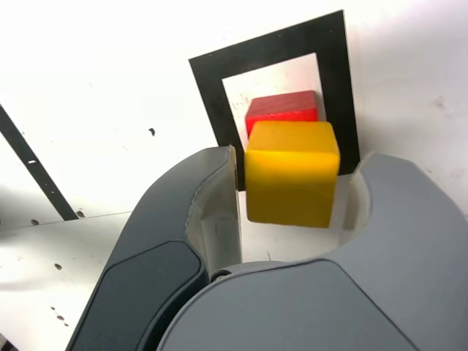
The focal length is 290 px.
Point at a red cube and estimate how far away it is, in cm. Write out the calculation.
Location: (281, 112)
Opposite edges: (245, 118), (316, 102)
Size in the image = √((316 - 245)² + (118 - 102)²) = 73 px
Real size ≈ 4.2 cm
Distance = focal length × real size / size in the image = 290 × 4.2 / 73 = 16.7 cm
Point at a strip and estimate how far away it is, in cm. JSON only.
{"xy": [29, 157], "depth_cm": 26.0}
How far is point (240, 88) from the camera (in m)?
0.192
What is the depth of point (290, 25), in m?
0.168
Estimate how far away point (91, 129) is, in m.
0.232
